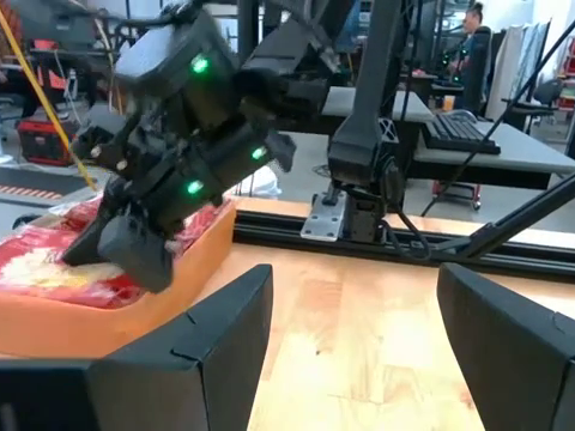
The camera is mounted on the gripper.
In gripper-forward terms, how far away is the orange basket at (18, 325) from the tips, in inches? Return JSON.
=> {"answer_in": 6.2}
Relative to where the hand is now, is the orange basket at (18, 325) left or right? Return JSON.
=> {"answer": "left"}
